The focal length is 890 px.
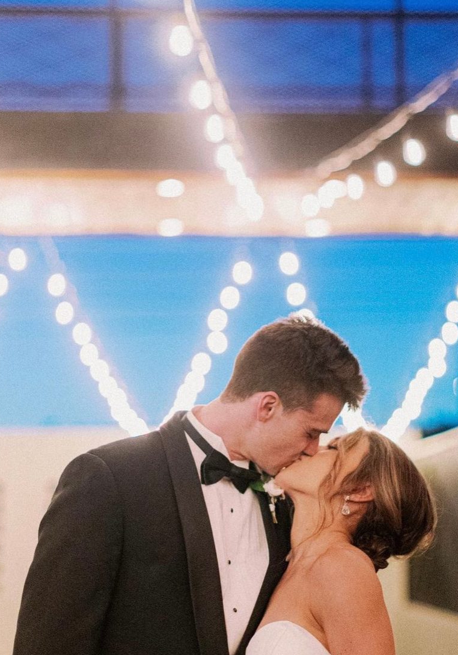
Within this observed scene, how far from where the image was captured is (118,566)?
67.7 inches

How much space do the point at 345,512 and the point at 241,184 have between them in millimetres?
3190

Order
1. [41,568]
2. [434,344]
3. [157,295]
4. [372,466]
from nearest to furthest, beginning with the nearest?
[41,568] → [372,466] → [434,344] → [157,295]

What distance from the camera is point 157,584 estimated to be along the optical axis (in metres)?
1.72

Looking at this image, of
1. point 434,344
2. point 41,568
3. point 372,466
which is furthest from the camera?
point 434,344

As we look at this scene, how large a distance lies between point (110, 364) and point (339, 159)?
194 centimetres

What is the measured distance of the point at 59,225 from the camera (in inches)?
239

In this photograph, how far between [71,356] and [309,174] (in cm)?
194

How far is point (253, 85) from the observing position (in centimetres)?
534

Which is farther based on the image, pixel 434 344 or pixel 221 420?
pixel 434 344

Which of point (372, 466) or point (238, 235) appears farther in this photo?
point (238, 235)

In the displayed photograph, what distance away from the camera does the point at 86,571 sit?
1.65 meters

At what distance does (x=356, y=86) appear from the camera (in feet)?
17.8

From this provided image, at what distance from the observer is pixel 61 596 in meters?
1.63

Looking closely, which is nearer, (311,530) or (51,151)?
(311,530)

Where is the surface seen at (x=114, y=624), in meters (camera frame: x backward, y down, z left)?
(-1.72, 0.58, 0.22)

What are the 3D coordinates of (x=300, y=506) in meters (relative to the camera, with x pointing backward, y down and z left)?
(-2.03, 0.41, -0.16)

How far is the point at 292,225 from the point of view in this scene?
19.9ft

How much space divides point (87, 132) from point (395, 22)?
6.54 feet

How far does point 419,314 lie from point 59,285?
2.15m

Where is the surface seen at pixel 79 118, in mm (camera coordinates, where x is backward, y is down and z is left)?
(-5321, -1243, 894)

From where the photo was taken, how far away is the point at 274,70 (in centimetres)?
536

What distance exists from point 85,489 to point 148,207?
14.4 ft
